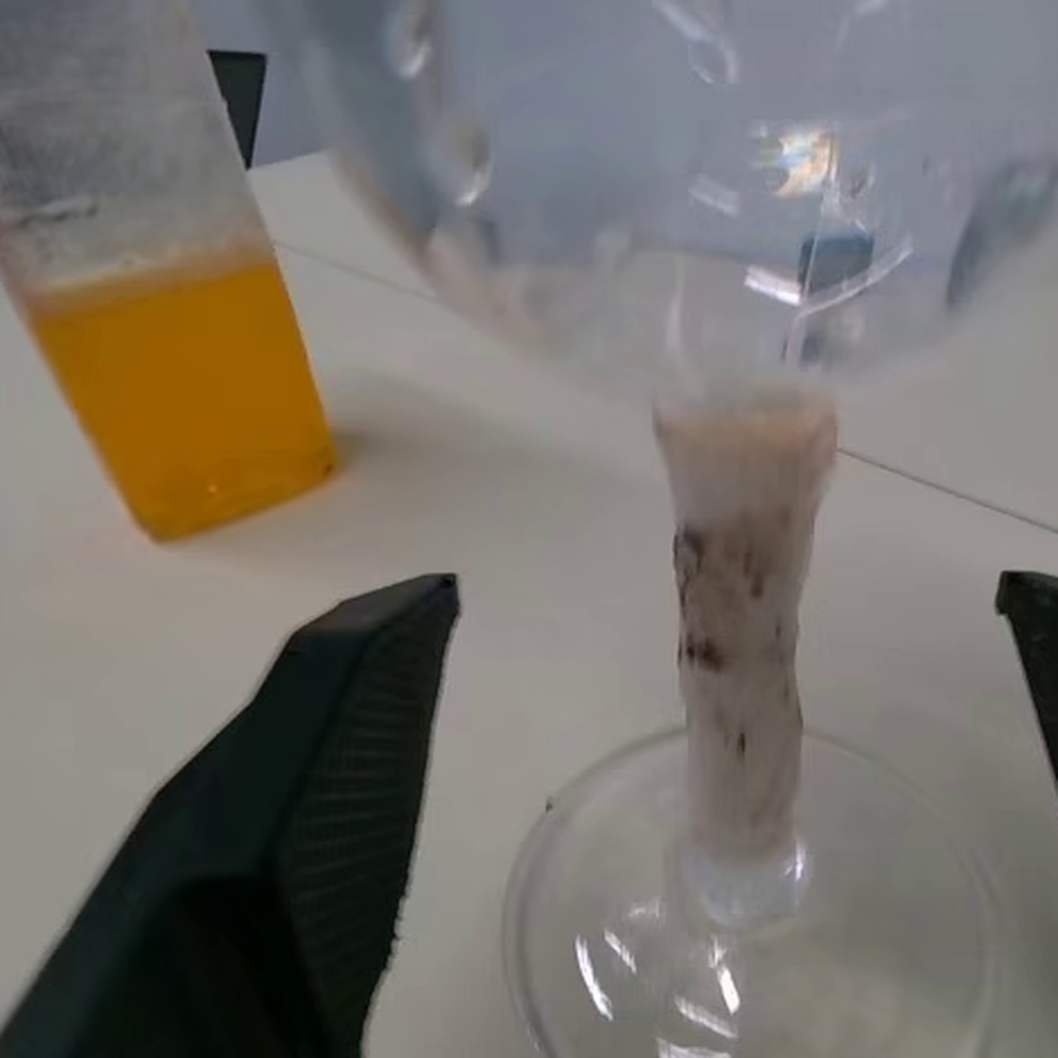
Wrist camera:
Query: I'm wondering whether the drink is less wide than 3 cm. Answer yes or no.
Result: no
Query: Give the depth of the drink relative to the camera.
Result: 21.3 cm
